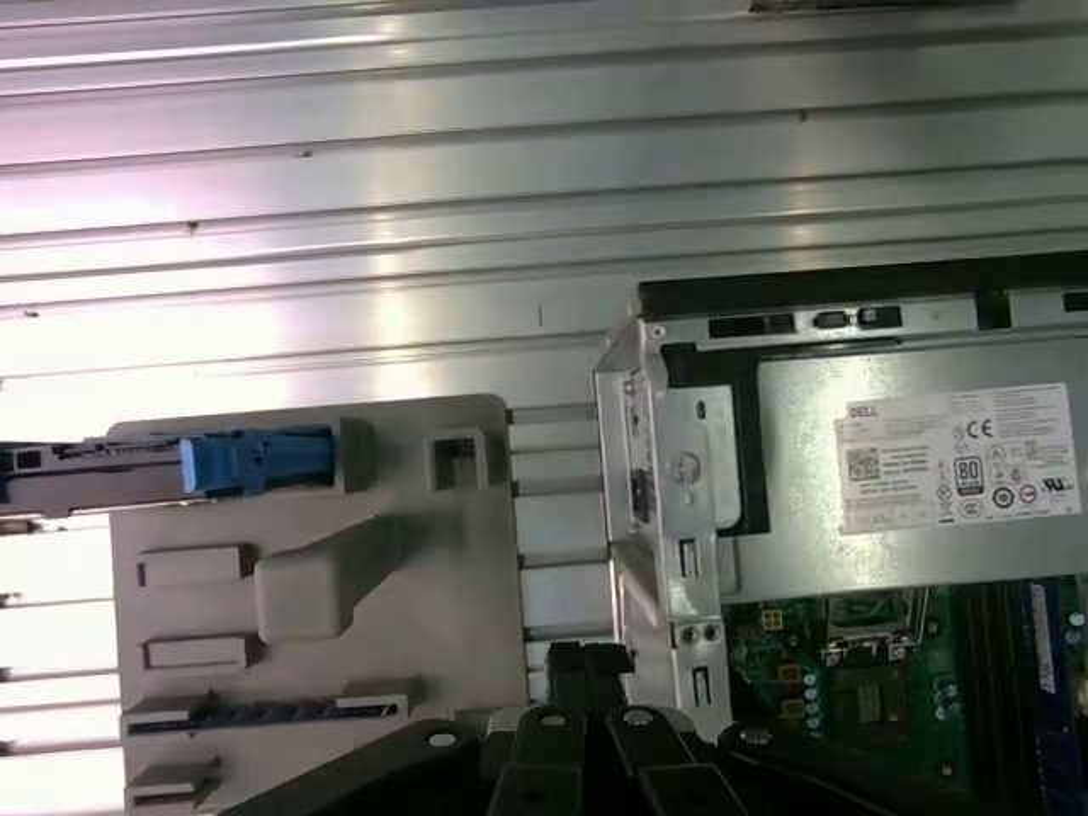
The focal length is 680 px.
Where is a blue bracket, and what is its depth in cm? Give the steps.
Position in the image: (247, 459)
Edges: (256, 428), (258, 493)
Size in the image = sqrt((258 - 256)**2 + (493 - 428)**2) = 65 px
Physical size ~ 2.4 cm
Distance = focal length * physical size / size in the image = 680 * 2.4 / 65 = 25.1 cm
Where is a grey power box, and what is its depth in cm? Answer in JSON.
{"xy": [844, 429], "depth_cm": 21.5}
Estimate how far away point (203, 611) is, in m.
0.36
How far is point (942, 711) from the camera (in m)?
0.35
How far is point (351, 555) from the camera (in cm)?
25.5
